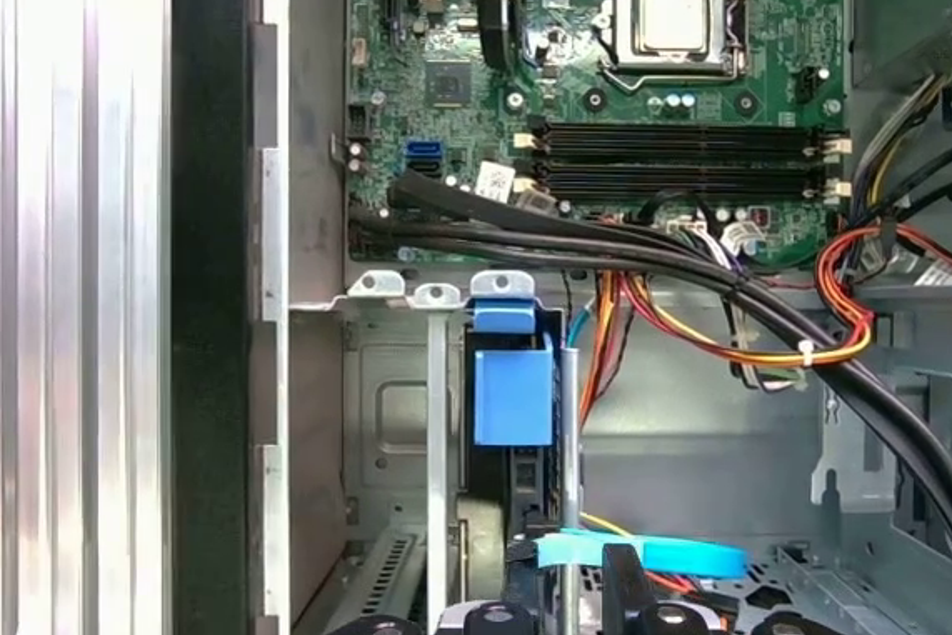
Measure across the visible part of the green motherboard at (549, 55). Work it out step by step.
Physical span ≈ 24.3 cm
Endpoints: (350, 55), (842, 55)
Span in the image = 842 − 350 = 492 px
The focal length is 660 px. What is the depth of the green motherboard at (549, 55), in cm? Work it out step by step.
Distance from the camera = focal length × physical span ÷ span in the image = 660 × 24.3 ÷ 492 = 32.6 cm
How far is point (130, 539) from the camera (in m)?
0.334
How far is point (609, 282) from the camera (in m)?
0.267
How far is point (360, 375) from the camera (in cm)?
33.3
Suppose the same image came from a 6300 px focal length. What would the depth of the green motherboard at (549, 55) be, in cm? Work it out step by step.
Distance from the camera = focal length × physical span ÷ span in the image = 6300 × 24.3 ÷ 492 = 311.2 cm
